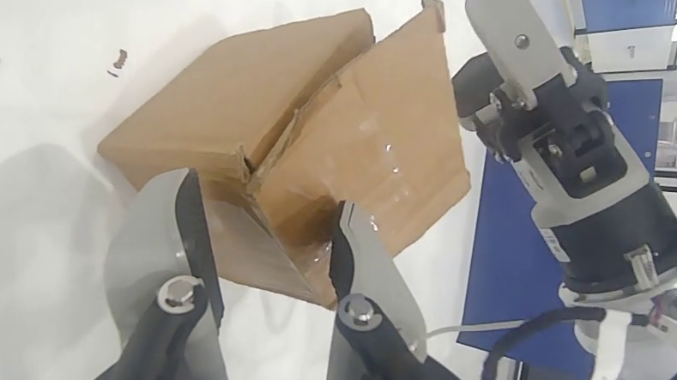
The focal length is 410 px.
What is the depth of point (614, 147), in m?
0.174
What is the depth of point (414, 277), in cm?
41.1
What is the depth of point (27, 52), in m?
0.134
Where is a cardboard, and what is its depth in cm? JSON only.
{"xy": [290, 121], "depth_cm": 12.5}
